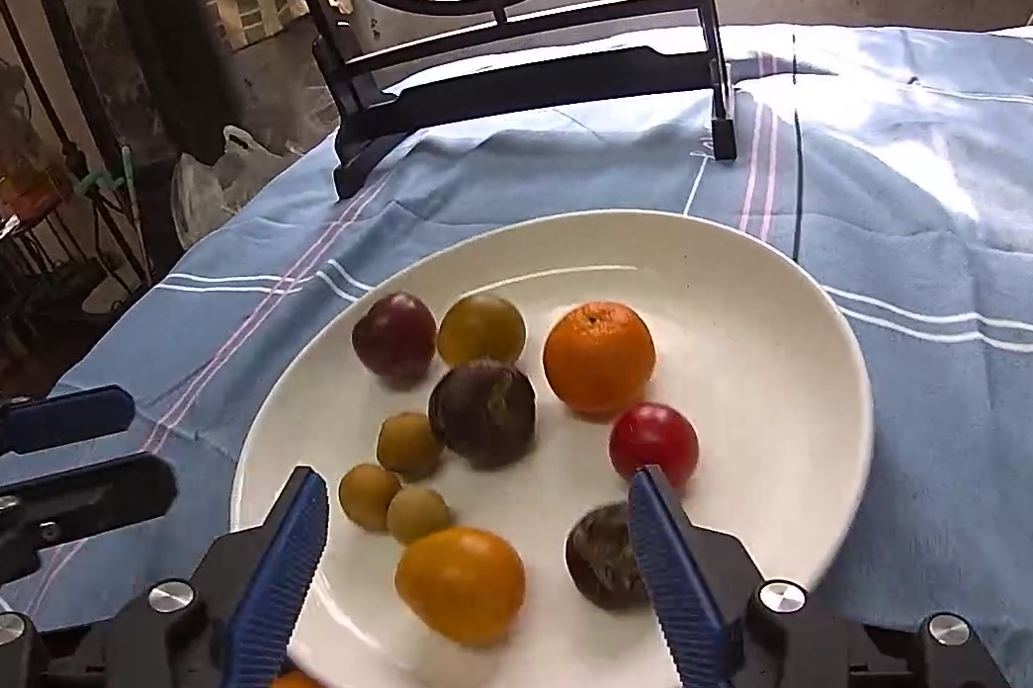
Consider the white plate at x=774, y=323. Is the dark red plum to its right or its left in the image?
Left.
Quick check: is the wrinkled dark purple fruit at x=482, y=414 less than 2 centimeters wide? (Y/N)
N.
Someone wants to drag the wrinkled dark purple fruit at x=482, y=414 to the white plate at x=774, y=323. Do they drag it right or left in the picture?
Right.
